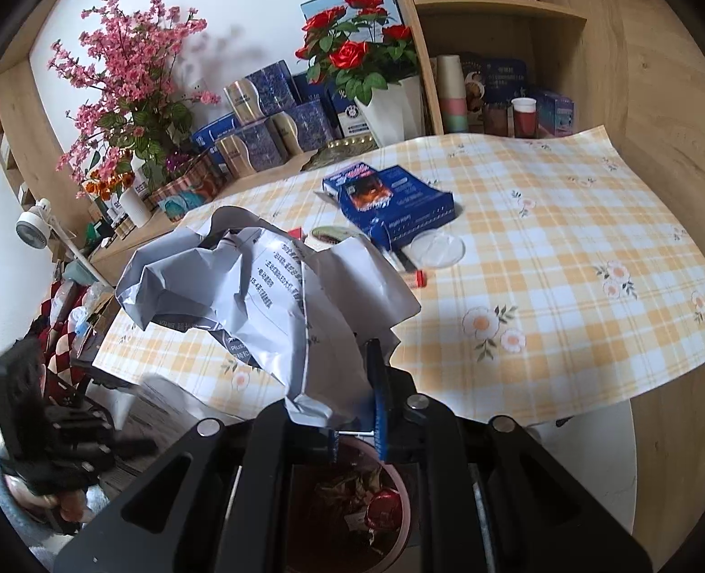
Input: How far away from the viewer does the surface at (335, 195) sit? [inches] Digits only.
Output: 18.4
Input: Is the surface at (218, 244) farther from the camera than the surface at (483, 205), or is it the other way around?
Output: surface at (483, 205)
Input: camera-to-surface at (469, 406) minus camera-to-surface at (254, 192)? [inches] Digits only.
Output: -17.4
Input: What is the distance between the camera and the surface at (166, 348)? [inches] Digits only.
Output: 14.4
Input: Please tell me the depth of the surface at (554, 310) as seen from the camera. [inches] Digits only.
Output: 9.4
